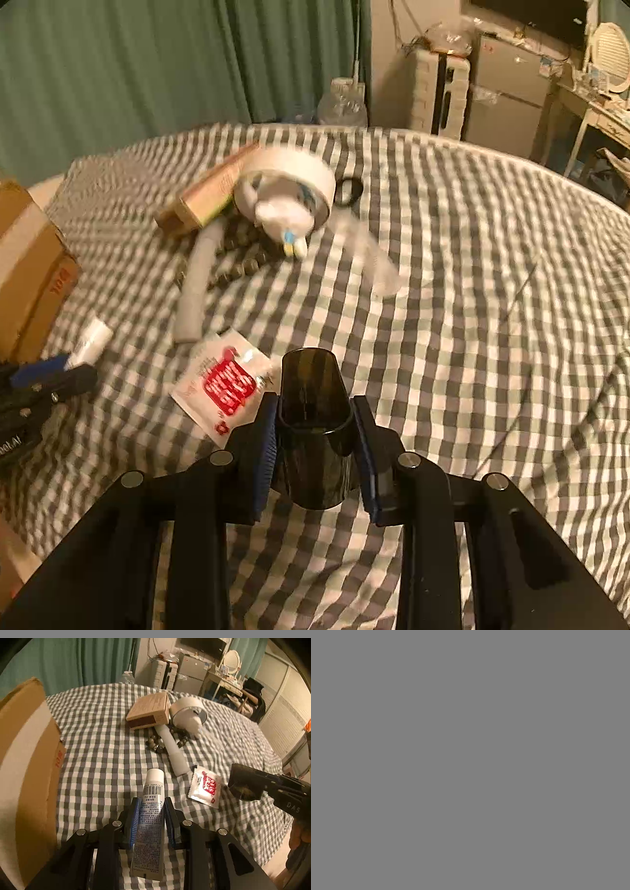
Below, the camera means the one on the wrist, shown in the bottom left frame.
### what depth is the white fan at (186, 715) at
Around 0.214 m.

### How far is the beads at (156, 743) from where the picture was taken?
Around 0.214 m.

### Please give distance of the wooden-looking box at (149, 712) from the white tube at (150, 812).
Around 0.159 m.

### I need to know which is nearer the camera, the spot at (158, 685) or the checked bedspread at (101, 739).
The checked bedspread at (101, 739).

### How far off is the beads at (156, 743) from the white fan at (186, 715)?
Around 0.087 m.

### In this image, which is closer: the wooden-looking box at (149, 712) or the spot at (99, 800)?
The spot at (99, 800).

### Which is the more faraway one, the white tube at (150, 812) or the spot at (99, 712)?
The spot at (99, 712).

### how far away is the spot at (150, 858) from the camera in this shot
Around 0.073 m.

